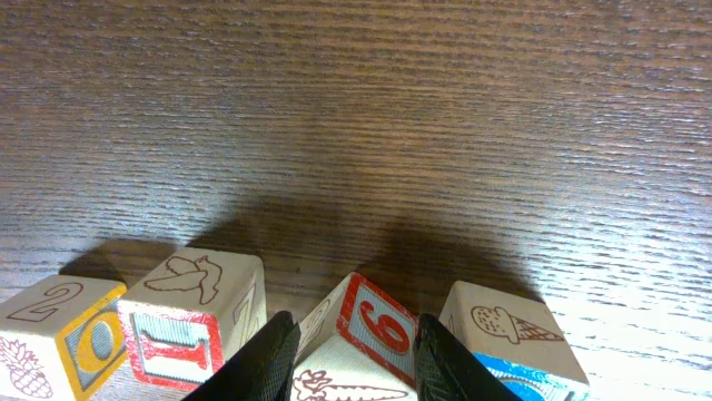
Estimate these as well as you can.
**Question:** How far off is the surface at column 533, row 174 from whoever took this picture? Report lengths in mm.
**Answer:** 97

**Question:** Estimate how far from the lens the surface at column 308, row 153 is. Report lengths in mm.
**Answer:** 105

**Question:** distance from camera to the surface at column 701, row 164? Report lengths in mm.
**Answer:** 90

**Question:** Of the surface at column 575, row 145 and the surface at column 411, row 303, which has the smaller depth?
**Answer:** surface at column 575, row 145

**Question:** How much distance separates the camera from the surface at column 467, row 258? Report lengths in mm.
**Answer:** 109

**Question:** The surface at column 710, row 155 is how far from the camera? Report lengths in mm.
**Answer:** 89

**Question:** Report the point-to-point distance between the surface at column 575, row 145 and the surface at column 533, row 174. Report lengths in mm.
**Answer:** 12

